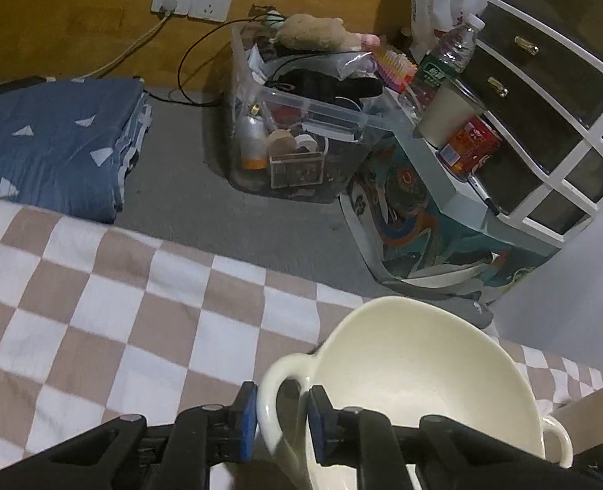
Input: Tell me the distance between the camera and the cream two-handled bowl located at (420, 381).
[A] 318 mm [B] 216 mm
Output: B
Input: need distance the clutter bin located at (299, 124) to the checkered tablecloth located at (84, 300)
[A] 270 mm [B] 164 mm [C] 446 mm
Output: C
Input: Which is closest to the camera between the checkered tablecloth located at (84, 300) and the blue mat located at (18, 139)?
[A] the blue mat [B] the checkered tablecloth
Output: B
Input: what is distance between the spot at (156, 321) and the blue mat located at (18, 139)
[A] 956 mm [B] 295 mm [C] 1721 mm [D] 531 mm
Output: D
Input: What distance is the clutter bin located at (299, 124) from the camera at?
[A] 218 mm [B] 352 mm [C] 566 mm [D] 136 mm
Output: C
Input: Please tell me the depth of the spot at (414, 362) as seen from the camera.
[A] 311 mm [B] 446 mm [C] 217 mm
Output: C
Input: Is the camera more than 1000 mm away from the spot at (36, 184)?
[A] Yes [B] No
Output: B
